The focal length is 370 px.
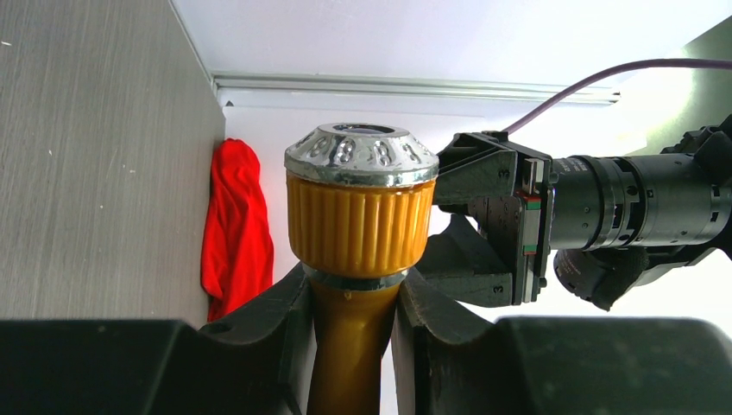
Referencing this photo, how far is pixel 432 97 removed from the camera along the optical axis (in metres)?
0.870

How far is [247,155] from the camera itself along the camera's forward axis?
71.3cm

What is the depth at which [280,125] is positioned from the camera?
806 millimetres

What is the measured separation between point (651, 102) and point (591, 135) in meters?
0.208

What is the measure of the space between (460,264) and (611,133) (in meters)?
0.959

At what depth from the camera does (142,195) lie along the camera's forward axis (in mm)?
399

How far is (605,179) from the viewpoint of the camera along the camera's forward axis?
208mm

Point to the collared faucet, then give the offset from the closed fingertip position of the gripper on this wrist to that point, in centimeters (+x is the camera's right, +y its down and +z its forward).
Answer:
(358, 216), offset (0.2, -1.7, -6.5)

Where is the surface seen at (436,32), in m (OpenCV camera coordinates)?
(0.138, -0.331, 0.685)

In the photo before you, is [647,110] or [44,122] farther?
[647,110]

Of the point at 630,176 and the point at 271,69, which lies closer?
the point at 630,176

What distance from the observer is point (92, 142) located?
0.307m

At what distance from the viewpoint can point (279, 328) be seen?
7.3cm

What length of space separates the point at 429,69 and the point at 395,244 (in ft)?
2.617

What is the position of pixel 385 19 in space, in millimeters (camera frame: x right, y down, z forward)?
(42, -336, 649)

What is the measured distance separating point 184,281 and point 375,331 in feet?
1.637

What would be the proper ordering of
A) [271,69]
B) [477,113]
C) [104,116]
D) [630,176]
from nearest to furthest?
[630,176], [104,116], [271,69], [477,113]

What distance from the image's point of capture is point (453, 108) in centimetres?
88.0
